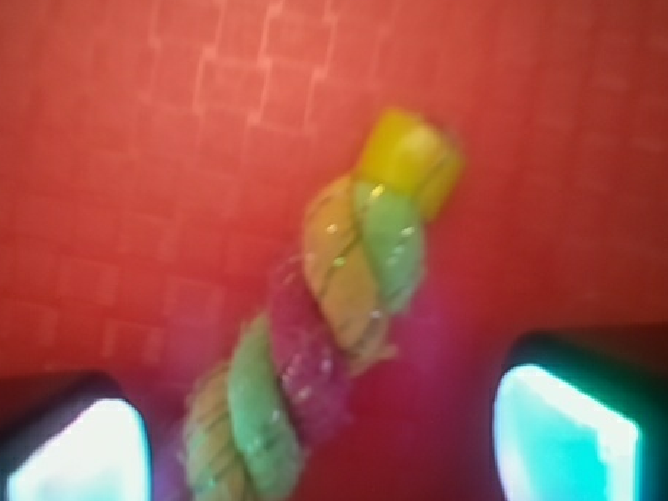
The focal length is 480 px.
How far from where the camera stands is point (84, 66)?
0.076m

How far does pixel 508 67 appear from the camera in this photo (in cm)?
7.9

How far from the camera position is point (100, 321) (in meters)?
0.079

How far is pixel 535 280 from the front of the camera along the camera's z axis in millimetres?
82

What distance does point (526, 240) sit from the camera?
0.082 meters

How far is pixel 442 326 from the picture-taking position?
0.082 metres

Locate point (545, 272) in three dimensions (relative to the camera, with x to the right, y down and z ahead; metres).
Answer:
(0.036, 0.004, 0.082)

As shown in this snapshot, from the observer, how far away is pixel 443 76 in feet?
0.259

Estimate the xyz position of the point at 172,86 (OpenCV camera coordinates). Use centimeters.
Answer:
(-2.7, -2.7, 7.7)

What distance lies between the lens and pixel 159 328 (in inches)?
3.15

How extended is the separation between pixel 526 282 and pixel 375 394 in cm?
3.2

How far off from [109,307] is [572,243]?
0.080 m

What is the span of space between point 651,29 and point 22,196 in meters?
0.113

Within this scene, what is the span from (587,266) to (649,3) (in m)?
0.048

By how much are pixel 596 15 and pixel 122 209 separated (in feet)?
0.288

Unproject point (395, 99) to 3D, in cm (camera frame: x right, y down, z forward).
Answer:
(1.0, -2.5, 7.9)

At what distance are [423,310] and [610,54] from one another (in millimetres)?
55

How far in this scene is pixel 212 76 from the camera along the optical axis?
7.7cm
